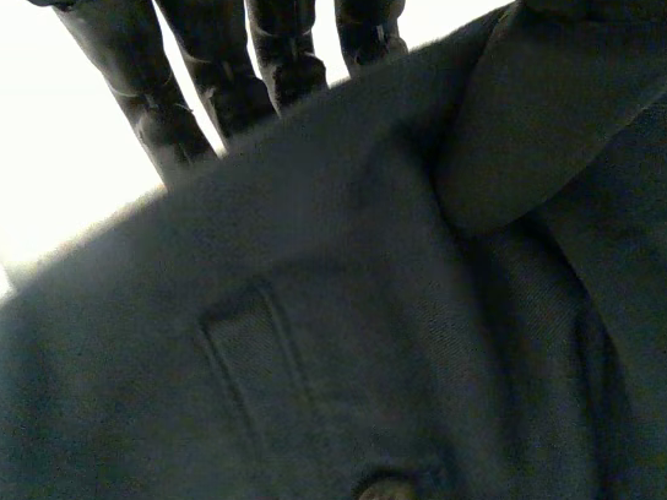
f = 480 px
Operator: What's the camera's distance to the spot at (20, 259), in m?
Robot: About 0.604 m.
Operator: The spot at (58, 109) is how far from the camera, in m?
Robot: About 0.629 m.
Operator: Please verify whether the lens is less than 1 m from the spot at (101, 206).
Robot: Yep.
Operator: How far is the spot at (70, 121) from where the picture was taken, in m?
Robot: About 0.625 m.
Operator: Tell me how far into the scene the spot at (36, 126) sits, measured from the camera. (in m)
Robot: About 0.627 m.
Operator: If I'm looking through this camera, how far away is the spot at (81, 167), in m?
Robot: About 0.615 m.
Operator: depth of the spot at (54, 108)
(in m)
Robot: About 0.630 m.
